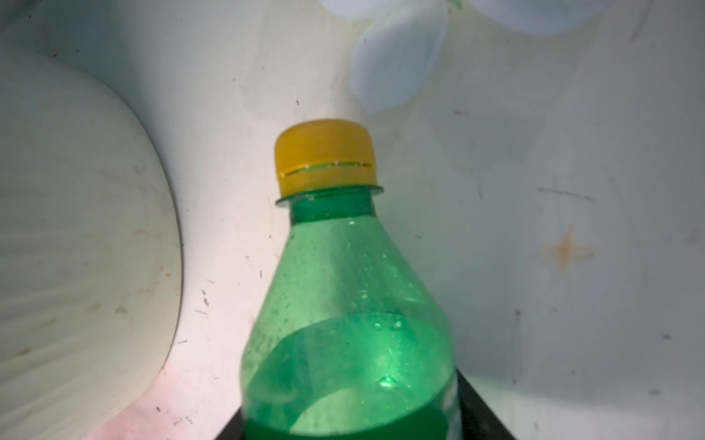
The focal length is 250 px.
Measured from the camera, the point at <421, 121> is 0.098 meters away.
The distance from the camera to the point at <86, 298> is 0.100 meters.
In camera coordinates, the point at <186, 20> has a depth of 0.129 meters.
